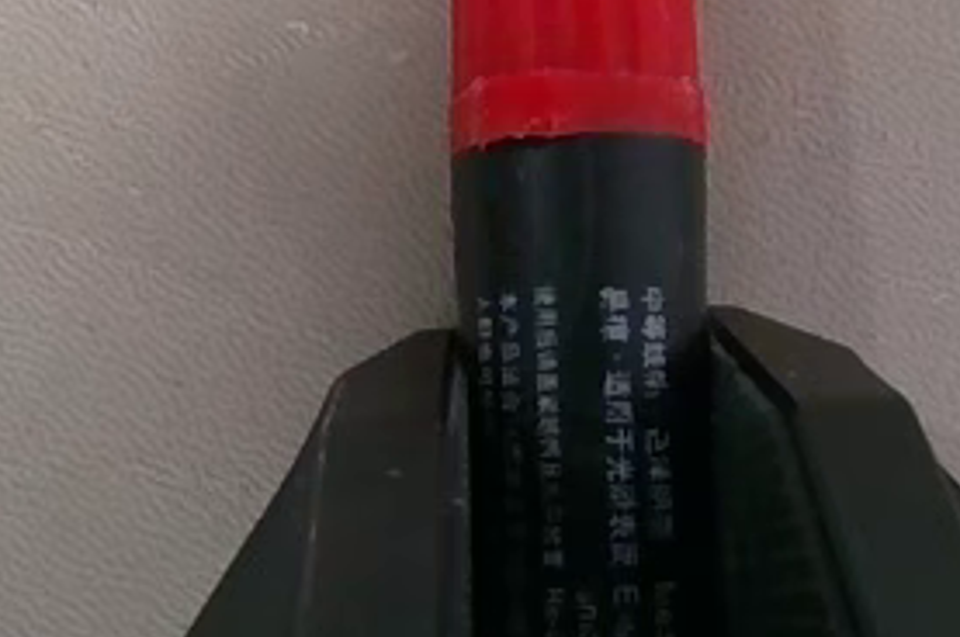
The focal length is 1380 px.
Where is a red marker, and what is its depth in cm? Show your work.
Location: (577, 95)
Edge pixels: (473, 390), (709, 384)
Size in the image = √((709 - 473)² + (390 - 384)²) = 236 px
Actual size ≈ 1.5 cm
Distance = focal length × actual size / size in the image = 1380 × 1.5 / 236 = 8.8 cm
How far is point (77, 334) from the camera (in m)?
0.100
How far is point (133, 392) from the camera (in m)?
0.099
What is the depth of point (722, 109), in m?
0.106
